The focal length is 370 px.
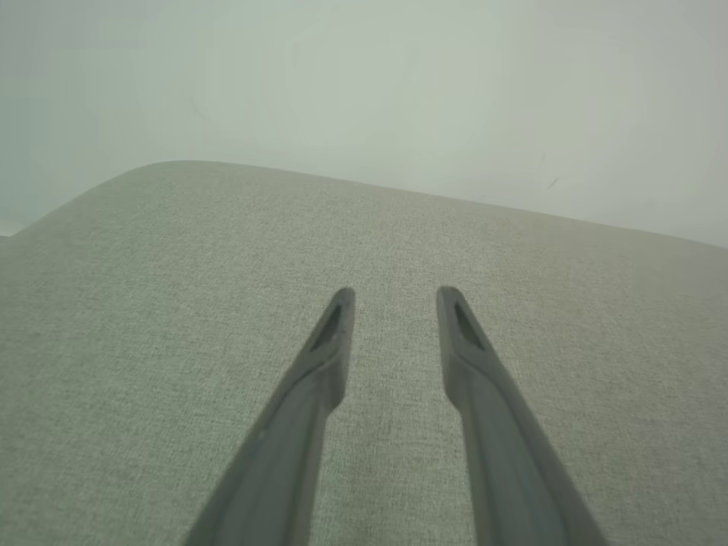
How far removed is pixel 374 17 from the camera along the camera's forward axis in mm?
511

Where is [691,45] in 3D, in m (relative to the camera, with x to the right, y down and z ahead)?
(0.460, -0.324, 0.474)

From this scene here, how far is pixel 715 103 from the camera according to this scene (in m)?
0.51

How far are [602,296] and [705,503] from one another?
16.0cm

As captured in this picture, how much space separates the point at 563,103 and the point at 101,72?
2.315 ft

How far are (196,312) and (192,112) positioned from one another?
483mm

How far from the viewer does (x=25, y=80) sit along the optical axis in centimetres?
60.1

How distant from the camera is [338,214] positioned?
36.4cm

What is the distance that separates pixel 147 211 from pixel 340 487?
30.5 cm

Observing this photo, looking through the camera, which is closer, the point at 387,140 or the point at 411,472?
the point at 411,472

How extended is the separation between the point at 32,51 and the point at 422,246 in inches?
27.14

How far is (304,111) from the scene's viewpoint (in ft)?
1.92

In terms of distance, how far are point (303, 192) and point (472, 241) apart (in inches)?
7.42

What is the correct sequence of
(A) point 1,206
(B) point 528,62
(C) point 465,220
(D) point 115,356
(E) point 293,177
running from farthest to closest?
(A) point 1,206 → (B) point 528,62 → (E) point 293,177 → (C) point 465,220 → (D) point 115,356

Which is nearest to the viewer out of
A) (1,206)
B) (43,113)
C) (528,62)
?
(528,62)

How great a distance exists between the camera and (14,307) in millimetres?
241

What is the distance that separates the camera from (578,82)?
519mm

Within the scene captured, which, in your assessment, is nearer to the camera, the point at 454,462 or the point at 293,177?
the point at 454,462

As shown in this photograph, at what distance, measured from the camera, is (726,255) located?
0.41m

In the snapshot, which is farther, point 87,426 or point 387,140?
point 387,140

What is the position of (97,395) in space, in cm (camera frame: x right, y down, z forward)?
(-13.9, 6.4, 19.4)

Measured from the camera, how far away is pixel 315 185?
431 millimetres

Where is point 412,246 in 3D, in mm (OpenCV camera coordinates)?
(43, -24, 324)
